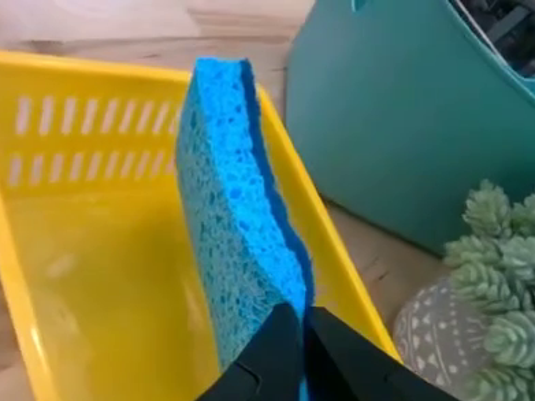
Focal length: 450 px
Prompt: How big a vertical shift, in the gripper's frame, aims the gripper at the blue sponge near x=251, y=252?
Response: up: 1.8 centimetres

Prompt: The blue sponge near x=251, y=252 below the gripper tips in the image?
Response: no

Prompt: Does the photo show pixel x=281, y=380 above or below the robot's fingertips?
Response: below

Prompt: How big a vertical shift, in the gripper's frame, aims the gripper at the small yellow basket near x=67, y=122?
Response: up: 4.5 centimetres

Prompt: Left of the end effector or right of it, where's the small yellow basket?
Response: left

